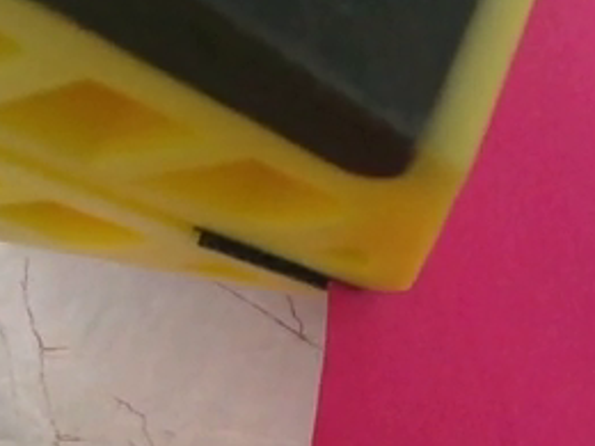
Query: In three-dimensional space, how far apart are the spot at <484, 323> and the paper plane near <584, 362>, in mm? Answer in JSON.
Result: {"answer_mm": 21}
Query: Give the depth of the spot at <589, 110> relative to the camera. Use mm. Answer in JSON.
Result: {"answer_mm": 142}
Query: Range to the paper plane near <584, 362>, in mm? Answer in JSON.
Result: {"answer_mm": 130}
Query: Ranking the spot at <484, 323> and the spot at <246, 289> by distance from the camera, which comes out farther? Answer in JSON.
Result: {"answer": "spot at <246, 289>"}
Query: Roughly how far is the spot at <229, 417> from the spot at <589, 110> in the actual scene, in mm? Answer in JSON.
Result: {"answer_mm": 73}
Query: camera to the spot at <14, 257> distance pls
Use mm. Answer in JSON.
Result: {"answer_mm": 144}
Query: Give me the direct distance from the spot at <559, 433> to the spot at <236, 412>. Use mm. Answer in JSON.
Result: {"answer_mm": 47}
